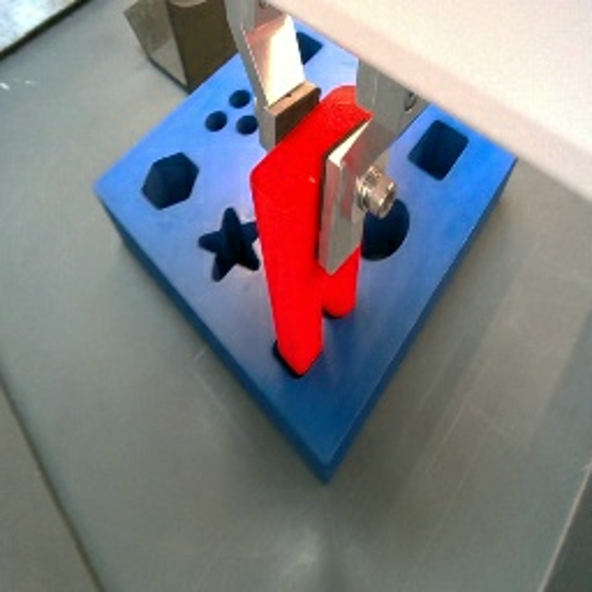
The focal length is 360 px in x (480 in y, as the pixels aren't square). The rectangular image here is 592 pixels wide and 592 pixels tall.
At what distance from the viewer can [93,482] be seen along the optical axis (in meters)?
0.233

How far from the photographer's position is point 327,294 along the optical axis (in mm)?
192

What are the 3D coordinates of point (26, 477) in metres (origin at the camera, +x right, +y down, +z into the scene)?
(-0.164, 0.084, 0.224)

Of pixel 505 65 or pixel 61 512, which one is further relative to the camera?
pixel 61 512

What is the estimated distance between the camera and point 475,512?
211mm

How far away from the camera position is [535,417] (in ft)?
0.752

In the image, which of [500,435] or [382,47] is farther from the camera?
[500,435]

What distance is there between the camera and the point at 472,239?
25.6 cm

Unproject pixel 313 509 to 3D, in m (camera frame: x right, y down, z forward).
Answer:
(0.015, 0.096, 0.217)

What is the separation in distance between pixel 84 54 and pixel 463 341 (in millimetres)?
473

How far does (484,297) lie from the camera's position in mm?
265

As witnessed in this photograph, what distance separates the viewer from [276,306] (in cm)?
17.4

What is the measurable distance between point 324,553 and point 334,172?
0.167 metres

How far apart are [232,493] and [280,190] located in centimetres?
15.8

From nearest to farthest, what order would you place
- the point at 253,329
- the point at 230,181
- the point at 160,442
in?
the point at 253,329, the point at 160,442, the point at 230,181

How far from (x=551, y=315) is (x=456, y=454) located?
0.109 m

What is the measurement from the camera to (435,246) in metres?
0.226

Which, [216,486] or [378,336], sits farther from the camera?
[216,486]

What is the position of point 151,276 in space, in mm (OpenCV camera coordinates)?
(-111, -13, 292)

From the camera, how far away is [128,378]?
260 millimetres

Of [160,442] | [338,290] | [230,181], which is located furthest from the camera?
[230,181]

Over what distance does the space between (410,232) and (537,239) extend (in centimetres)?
12.7

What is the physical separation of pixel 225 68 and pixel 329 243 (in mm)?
235
